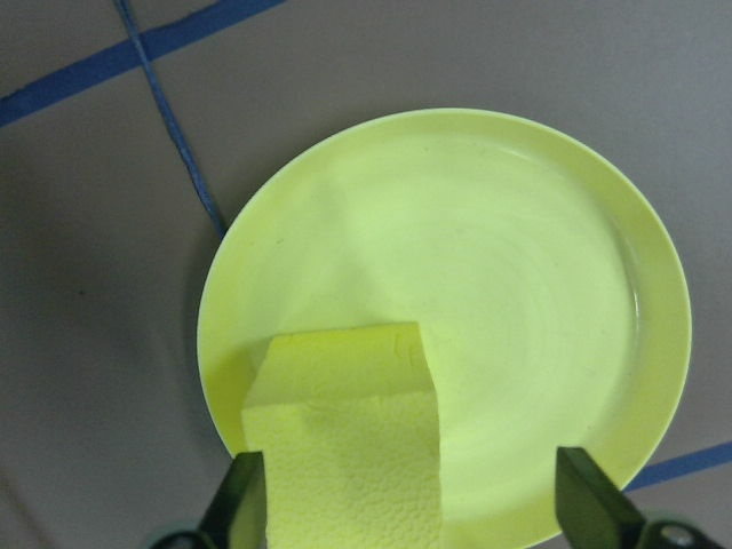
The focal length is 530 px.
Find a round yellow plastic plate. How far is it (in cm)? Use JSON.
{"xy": [549, 296], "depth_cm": 22.7}
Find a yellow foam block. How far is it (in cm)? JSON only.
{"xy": [349, 458], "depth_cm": 18.2}
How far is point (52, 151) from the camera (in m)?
0.21
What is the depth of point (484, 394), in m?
0.24
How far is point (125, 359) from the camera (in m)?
0.23
